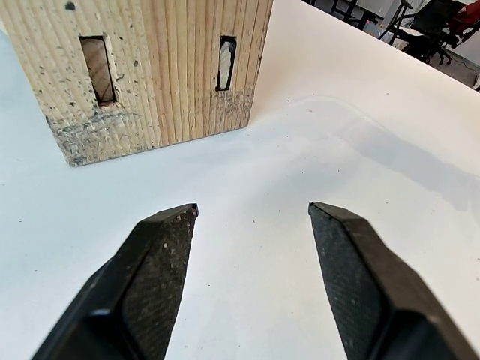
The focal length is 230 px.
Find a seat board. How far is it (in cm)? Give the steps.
Pixel: (157, 67)
Endpoints: (30, 82), (256, 82)
Size in pixels = 256 - 30 = 226 px
True size: about 17.3 cm
Distance from the camera = focal length * true size / size in pixels = 230 * 17.3 / 226 = 17.6 cm
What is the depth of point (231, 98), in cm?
22.5
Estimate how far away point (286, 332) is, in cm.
13.8
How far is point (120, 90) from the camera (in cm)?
16.6
